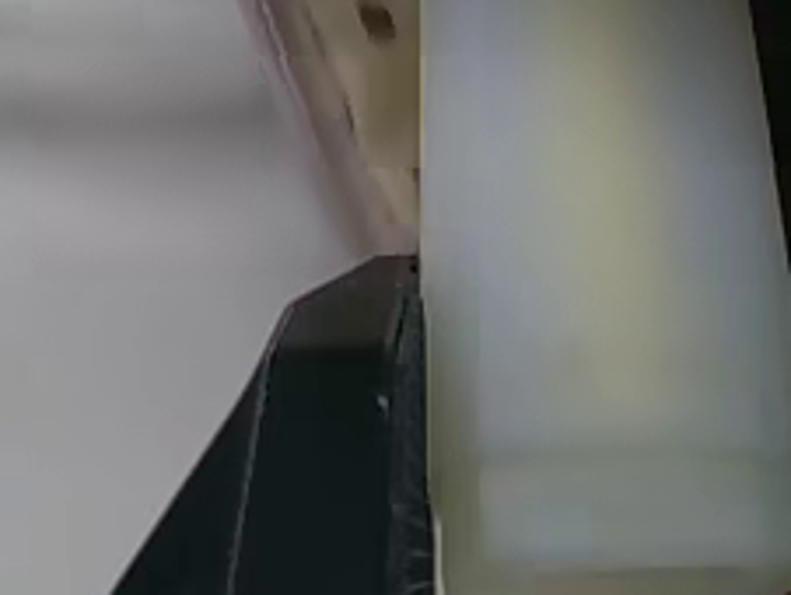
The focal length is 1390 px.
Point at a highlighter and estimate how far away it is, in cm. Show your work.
Position in the image: (582, 190)
Endpoints: (420, 68), (756, 56)
Apparent size = √((756 - 420)² + (68 - 56)²) = 336 px
Real size ≈ 2.3 cm
Depth = focal length × real size / apparent size = 1390 × 2.3 / 336 = 9.5 cm
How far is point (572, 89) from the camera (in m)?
0.092
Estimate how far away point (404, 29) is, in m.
0.116
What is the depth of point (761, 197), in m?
0.090
